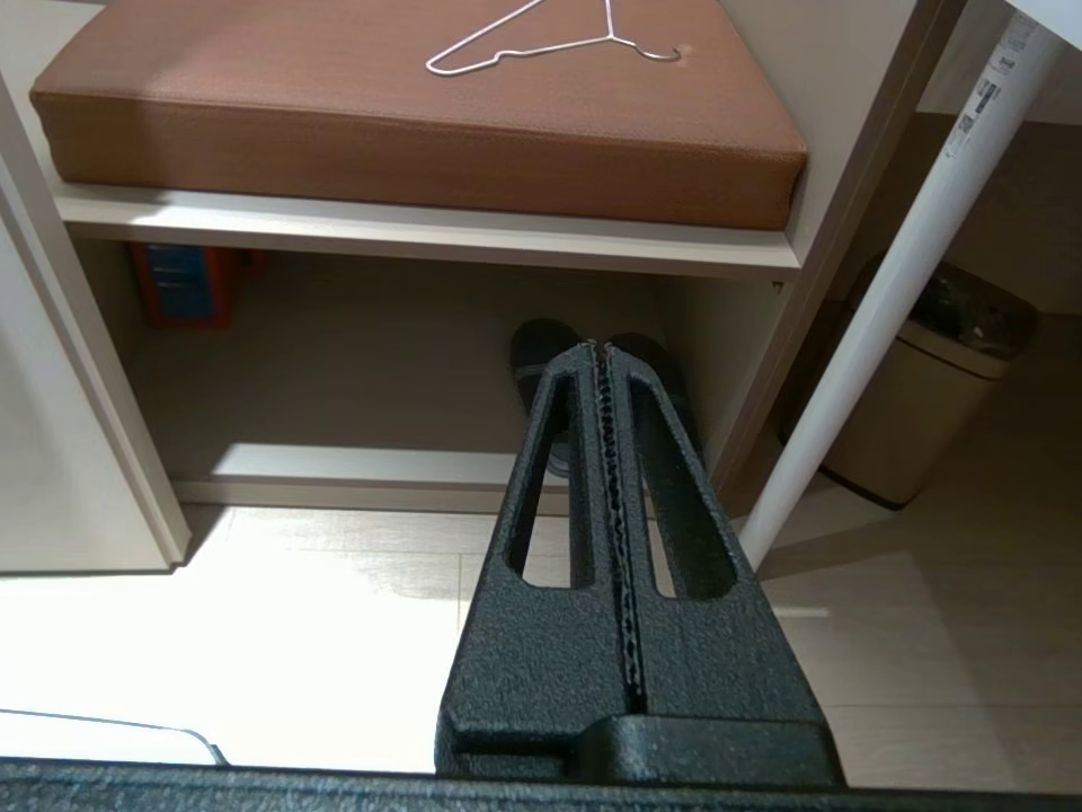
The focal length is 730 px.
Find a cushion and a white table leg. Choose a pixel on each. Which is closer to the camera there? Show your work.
Cushion: at (259, 97), depth ≈ 61.5 cm
White table leg: at (1011, 77), depth ≈ 45.6 cm
Compare the depths: 45.6 < 61.5
Answer: white table leg
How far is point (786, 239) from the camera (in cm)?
69.5
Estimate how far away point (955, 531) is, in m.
0.984
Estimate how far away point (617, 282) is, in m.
1.165
